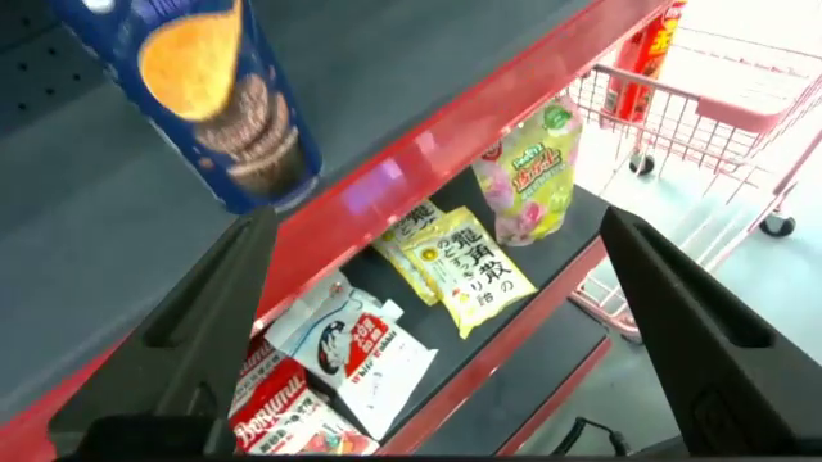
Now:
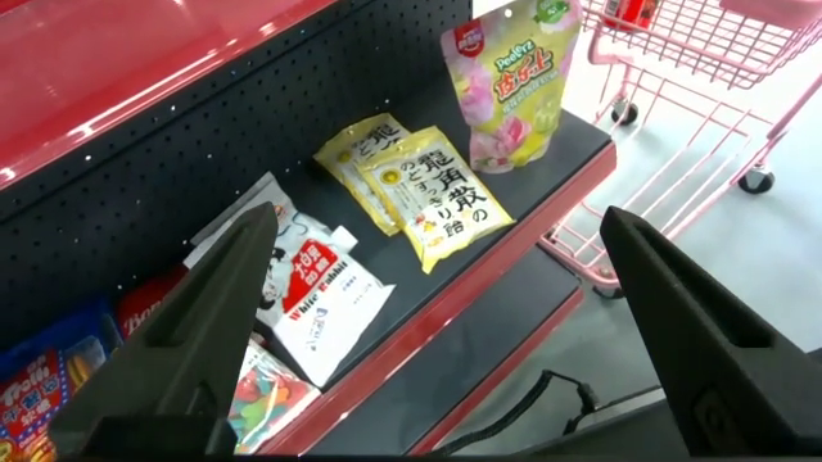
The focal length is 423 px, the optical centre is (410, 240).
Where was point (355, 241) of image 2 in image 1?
[401, 312]
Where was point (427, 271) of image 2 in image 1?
[463, 337]
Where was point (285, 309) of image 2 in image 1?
[347, 374]
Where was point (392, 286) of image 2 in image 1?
[435, 351]
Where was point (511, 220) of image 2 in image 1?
[534, 288]
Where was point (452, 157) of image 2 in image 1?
[481, 234]
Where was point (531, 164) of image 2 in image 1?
[549, 237]
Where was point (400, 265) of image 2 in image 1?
[440, 331]
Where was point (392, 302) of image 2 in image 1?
[436, 364]
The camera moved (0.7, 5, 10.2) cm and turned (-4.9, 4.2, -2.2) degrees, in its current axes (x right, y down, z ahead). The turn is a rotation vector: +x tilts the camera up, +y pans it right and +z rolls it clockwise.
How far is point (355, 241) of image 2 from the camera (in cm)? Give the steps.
Same point in image 1: (401, 312)
Lens distortion: small
Without the rotation = (401, 312) rotated by (4.9, -4.2, 2.2) degrees = (368, 274)
Disparity in y = 274 − 241 = 33 px
Pixels from centre = 274 − 240 = 34 px
Depth = (focal length × move down − pixels from centre × move ahead) ÷ disparity = (423 × 5 − 34 × 10.2) ÷ 33 = (2115 − 346.8) ÷ 33 = 1768.2 ÷ 33 = 53.6 cm
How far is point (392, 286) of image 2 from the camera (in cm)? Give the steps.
Same point in image 1: (435, 351)
Lens distortion: small
Without the rotation = (435, 351) rotated by (4.9, -4.2, 2.2) degrees = (400, 313)
Disparity in y = 313 − 286 = 27 px
Pixels from centre = 313 − 240 = 73 px
Depth = (focal length × move down − pixels from centre × move ahead) ÷ disparity = (423 × 5 − 73 × 10.2) ÷ 27 = (2115 − 744.6) ÷ 27 = 1370.4 ÷ 27 = 50.8 cm
